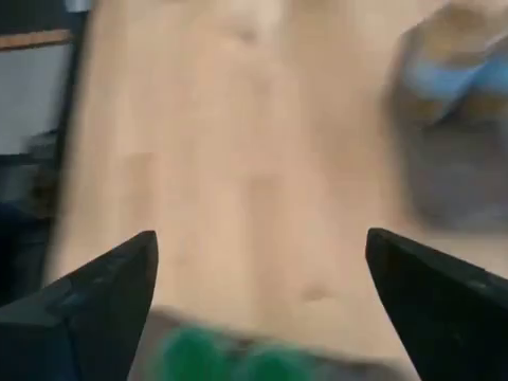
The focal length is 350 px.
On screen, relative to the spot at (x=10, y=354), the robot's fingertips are higher.
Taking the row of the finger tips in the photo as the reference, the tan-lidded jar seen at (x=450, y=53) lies above it.
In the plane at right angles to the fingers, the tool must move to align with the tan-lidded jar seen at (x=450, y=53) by 18.2 cm right and 6.3 cm up.
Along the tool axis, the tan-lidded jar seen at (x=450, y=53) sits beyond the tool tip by 22.7 cm.
